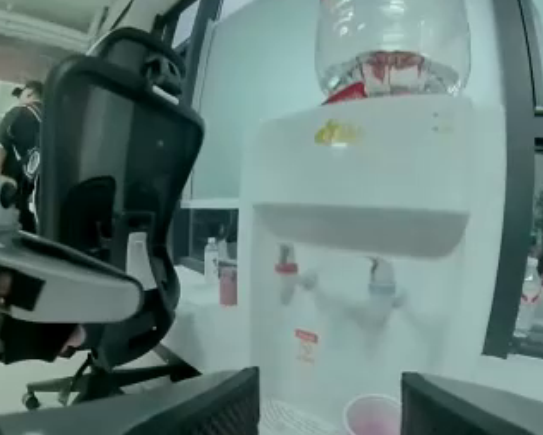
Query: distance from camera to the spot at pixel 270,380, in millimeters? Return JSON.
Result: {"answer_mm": 319}
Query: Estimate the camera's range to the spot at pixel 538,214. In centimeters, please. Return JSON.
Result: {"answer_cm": 45.4}
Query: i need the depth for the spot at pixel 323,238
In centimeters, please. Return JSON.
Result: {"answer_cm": 27.7}
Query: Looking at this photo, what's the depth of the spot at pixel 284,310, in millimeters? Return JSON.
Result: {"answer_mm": 315}
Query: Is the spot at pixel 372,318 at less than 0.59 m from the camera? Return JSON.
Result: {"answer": true}
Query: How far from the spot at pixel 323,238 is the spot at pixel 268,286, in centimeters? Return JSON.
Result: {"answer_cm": 10.1}
